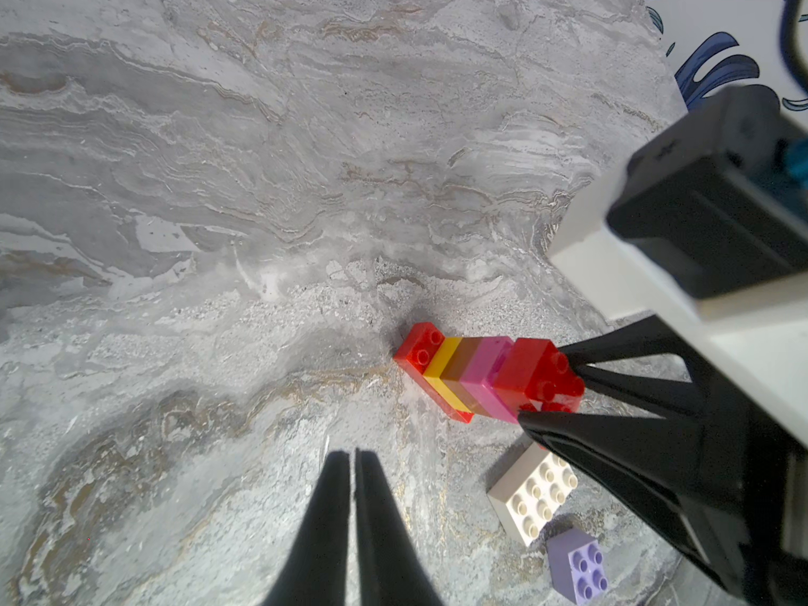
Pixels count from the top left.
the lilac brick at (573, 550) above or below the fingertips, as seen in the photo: Below
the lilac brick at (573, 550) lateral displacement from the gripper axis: Right: 158 mm
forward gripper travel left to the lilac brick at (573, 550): 82 mm
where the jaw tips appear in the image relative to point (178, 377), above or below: Below
